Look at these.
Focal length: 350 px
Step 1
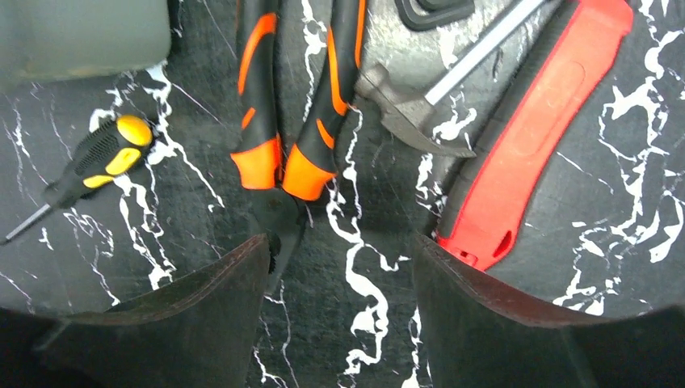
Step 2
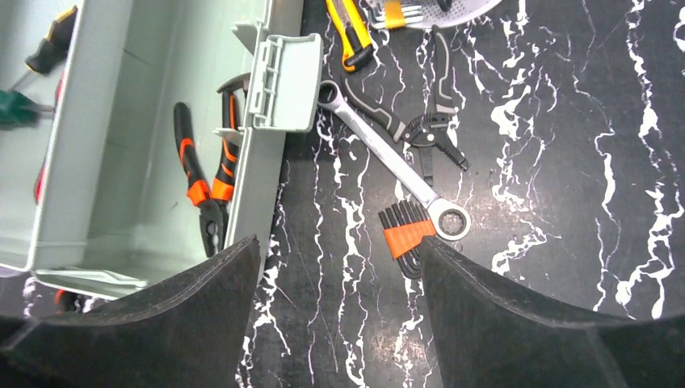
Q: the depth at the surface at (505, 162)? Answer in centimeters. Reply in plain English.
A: The surface at (505, 162) appears at a camera distance of 35.5 centimetres.
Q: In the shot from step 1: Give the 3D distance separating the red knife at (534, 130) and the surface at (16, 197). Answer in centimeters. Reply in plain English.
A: A string stretched from the red knife at (534, 130) to the surface at (16, 197) would measure 31.1 centimetres.
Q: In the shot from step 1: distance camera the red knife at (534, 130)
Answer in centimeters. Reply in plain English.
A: Along the camera's viewing axis, the red knife at (534, 130) is 15.6 centimetres out.
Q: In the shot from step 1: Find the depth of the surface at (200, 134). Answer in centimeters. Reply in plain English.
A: The distance from the camera to the surface at (200, 134) is 19.8 centimetres.
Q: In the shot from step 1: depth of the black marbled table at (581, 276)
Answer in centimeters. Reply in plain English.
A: Along the camera's viewing axis, the black marbled table at (581, 276) is 19.4 centimetres out.
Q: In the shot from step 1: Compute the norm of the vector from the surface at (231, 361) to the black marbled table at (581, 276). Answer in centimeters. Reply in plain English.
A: The 3D distance between the surface at (231, 361) and the black marbled table at (581, 276) comes to 19.0 centimetres.
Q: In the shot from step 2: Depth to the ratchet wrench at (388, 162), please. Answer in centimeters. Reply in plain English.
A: The z-distance from the camera to the ratchet wrench at (388, 162) is 37.7 centimetres.
